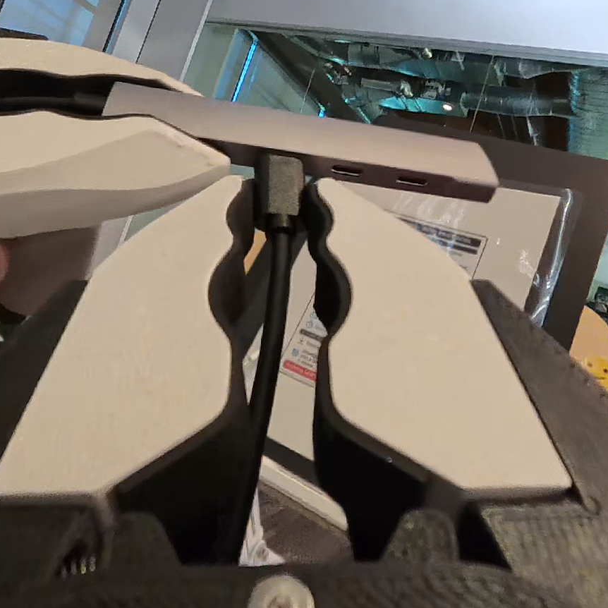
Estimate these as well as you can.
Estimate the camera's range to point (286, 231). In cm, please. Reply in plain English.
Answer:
Point (286, 231) is at a depth of 13.5cm.
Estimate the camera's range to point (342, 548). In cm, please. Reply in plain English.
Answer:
Point (342, 548) is at a depth of 75.3cm.
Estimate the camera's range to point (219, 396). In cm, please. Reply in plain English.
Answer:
Point (219, 396) is at a depth of 7.7cm.
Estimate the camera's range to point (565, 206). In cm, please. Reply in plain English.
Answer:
Point (565, 206) is at a depth of 47.7cm.
